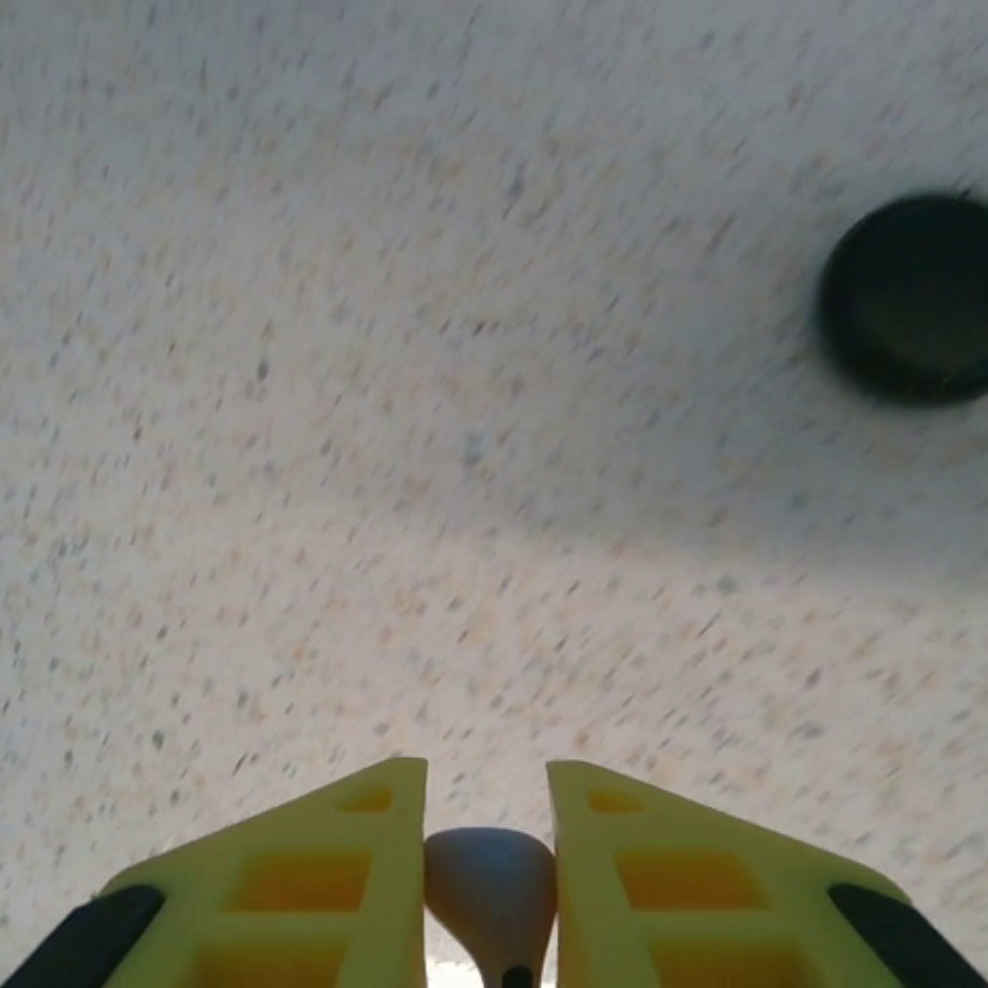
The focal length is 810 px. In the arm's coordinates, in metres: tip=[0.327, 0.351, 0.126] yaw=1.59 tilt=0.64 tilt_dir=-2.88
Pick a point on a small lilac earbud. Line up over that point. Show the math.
Small lilac earbud: pixel (490, 881)
Spot straight below the gripper: (567, 709)
Offset right in the picture ~ 0.000 m
Offset up in the picture ~ -0.009 m
Picture right, in the arm's axes = (cos(yaw), sin(yaw)) = (cos(1.59), sin(1.59)) = (-0.019, 1.000)
Picture up, in the arm's axes = (-sin(yaw), cos(yaw)) = (-1.000, -0.019)
Move = offset right * picture right + offset up * picture up = 0.000 * (-0.019, 1.000) + (-0.009) * (-1.000, -0.019) = (0.009, 0.000) m
Target = tip + move = (0.327, 0.351) + (0.009, 0.000) = (0.336, 0.351) m
Length of the move = sqrt(0.009**2 + 0.000**2) = 0.009 m
Lined up before moving (within 0.02 m)? 0.009 < 0.02, so yes
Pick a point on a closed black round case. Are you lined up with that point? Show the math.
Closed black round case: pixel (935, 293)
Spot straight below the gripper: (567, 709)
Offset right in the picture ~ 0.086 m
Offset up in the picture ~ 0.092 m
Picture right, in the arm's axes = (cos(yaw), sin(yaw)) = (cos(1.59), sin(1.59)) = (-0.019, 1.000)
Picture up, in the arm's axes = (-sin(yaw), cos(yaw)) = (-1.000, -0.019)
Move = offset right * picture right + offset up * picture up = 0.086 * (-0.019, 1.000) + 0.092 * (-1.000, -0.019) = (-0.094, 0.084) m
Target = tip + move = (0.327, 0.351) + (-0.094, 0.084) = (0.233, 0.435) m
Length of the move = sqrt((-0.094)**2 + 0.084**2) = 0.126 m
Lined up (within 0.02 m)? 0.126 >= 0.02, so no
